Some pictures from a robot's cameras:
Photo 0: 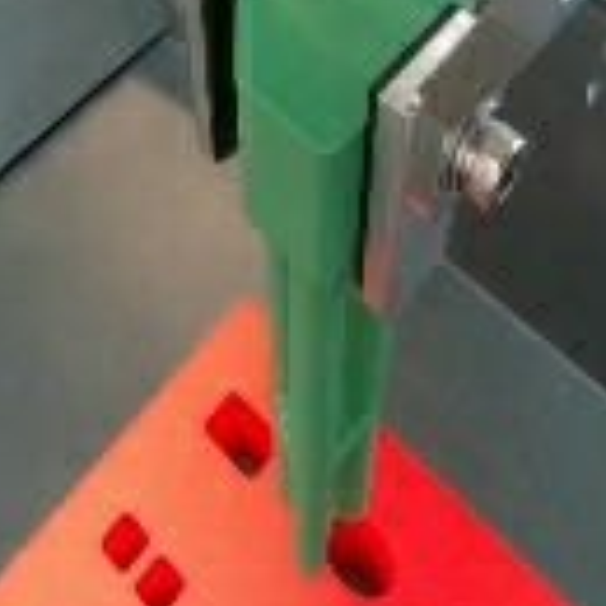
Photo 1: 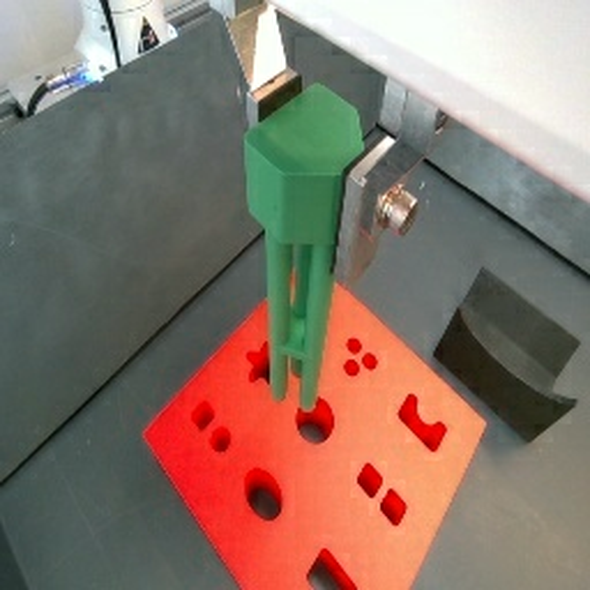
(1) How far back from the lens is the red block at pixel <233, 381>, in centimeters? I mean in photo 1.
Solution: 35.2
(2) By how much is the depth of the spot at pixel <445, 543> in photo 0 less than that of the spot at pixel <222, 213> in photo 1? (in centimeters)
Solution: 12.5
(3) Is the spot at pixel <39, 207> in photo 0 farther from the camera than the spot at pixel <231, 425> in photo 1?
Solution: yep
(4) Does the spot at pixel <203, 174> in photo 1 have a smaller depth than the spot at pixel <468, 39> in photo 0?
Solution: nope
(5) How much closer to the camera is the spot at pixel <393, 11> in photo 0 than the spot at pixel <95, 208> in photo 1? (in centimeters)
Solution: 25.6
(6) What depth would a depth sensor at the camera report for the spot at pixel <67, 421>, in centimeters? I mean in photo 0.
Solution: 42.7
